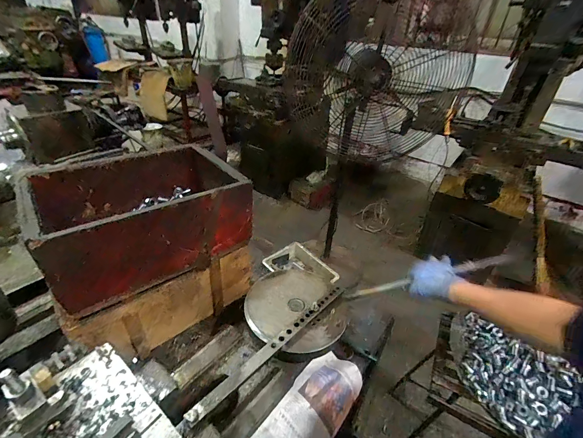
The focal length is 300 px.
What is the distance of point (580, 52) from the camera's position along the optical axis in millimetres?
1433

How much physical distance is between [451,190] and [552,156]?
49.6 centimetres

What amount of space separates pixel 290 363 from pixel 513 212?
5.559ft

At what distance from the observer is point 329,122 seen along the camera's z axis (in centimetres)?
248.7

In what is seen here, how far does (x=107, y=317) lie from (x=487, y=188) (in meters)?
1.709

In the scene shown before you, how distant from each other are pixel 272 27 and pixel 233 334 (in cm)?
218.7

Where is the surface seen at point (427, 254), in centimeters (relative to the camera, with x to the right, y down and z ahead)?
(99.9, 26.0, 220.7)

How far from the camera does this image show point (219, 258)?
624 mm

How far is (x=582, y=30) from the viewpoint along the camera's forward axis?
50.99 inches

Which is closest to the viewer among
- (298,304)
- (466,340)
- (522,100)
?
(298,304)

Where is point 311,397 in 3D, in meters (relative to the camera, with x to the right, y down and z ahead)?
(0.035, 0.315, 0.530)

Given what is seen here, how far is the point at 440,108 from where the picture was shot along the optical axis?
64.47 inches

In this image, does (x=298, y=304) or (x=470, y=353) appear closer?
(x=298, y=304)

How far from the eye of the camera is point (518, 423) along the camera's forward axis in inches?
22.71

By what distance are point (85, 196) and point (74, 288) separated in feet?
0.777

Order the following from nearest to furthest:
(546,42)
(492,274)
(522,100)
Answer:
1. (546,42)
2. (522,100)
3. (492,274)

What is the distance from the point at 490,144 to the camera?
1641mm

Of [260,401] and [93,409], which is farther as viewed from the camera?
[260,401]

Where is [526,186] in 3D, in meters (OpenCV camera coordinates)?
(1.232, -0.172, 1.571)

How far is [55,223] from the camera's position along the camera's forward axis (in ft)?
1.868

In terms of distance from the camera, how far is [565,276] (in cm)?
213.8

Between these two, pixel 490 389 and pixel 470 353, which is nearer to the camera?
pixel 490 389

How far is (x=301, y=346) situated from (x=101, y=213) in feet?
1.626
